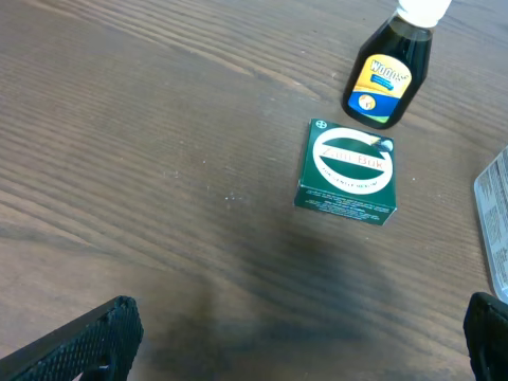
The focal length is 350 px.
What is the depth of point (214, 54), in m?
0.304
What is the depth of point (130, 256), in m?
0.197
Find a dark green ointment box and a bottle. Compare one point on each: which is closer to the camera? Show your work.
Dark green ointment box: at (347, 178), depth: about 22.4 cm
Bottle: at (387, 77), depth: about 25.3 cm
Compare the depths: 22.4 < 25.3
Answer: dark green ointment box
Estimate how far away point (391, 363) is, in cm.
19.1
